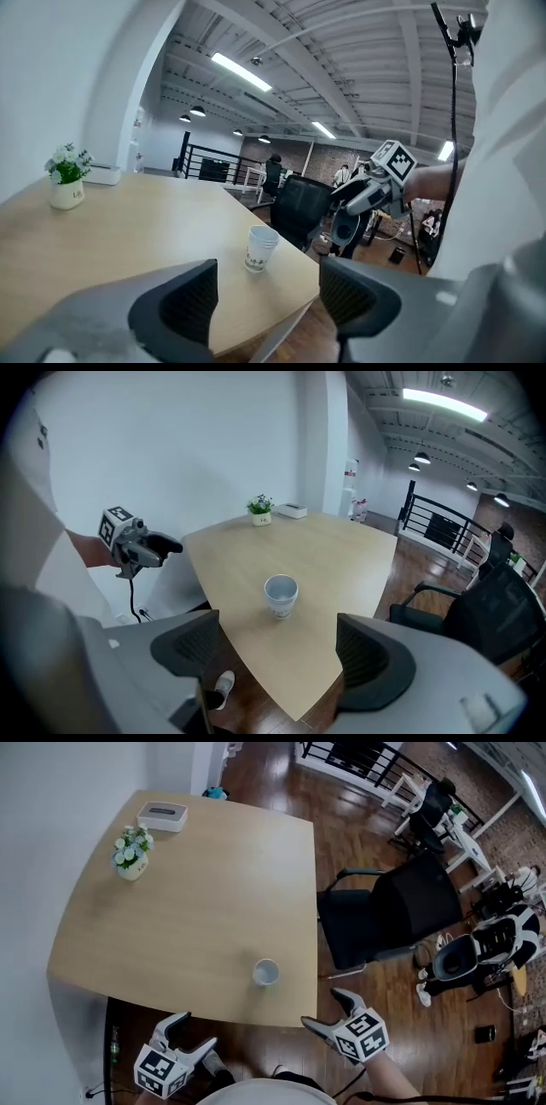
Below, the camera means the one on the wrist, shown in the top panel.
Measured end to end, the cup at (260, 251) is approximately 12 cm.
